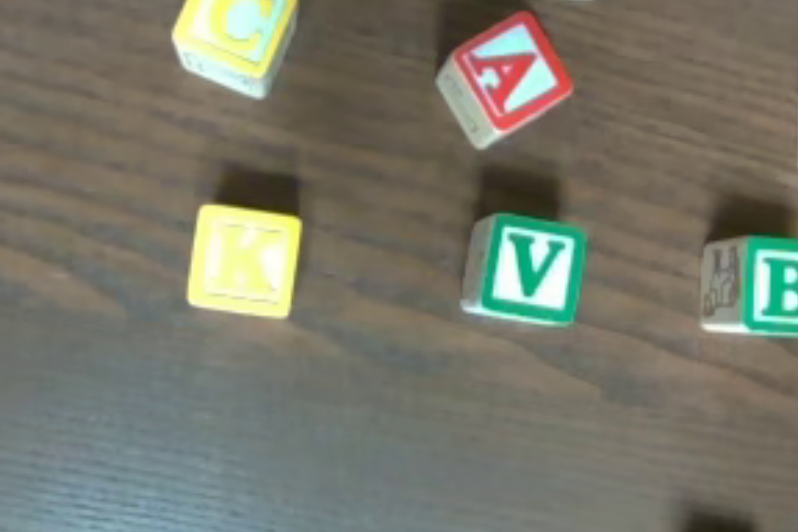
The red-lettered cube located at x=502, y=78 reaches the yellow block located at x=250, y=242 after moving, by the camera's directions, 7.5 cm left, 5.1 cm down and 1.1 cm back.
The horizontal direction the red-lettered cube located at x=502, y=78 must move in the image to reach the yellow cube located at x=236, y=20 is left.
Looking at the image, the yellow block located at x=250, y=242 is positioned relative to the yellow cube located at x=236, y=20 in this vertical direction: down.
